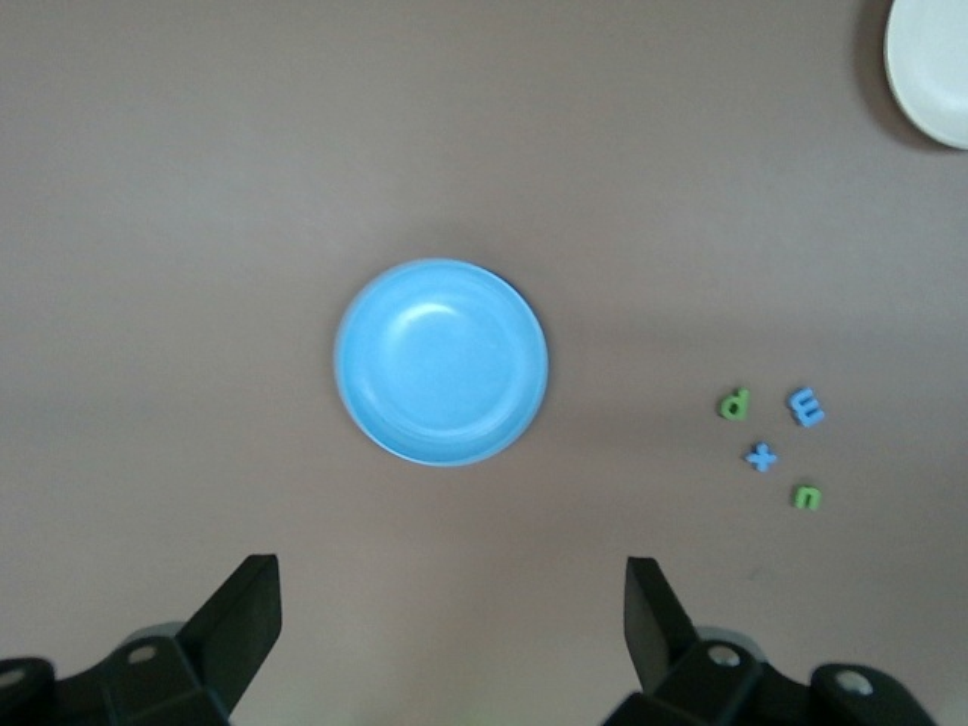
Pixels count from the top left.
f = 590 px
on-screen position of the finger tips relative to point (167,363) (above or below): below
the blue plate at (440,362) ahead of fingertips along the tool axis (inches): 16.6
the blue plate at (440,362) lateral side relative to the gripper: left
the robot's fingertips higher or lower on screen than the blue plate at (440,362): lower
